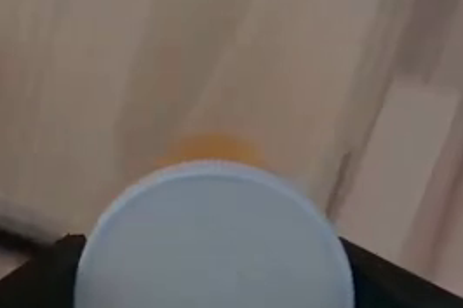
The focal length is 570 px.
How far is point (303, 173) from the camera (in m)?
0.211
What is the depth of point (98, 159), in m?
0.220
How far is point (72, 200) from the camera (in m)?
0.225
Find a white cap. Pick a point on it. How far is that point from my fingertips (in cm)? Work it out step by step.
Where the fingertips would meet: at (209, 267), depth ≈ 11.0 cm
White cap: at (216, 287), depth ≈ 8.7 cm
Forward = object depth − fingertip depth = 8.7 − 11.0 = -2.3 cm
Right of the fingertips ≈ -0.1 cm
Down from the fingertips ≈ -0.1 cm
Total distance = √(forward² + right² + down²) = √((-2.3)² + (-0.1)² + (-0.1)²) = 2.3 cm
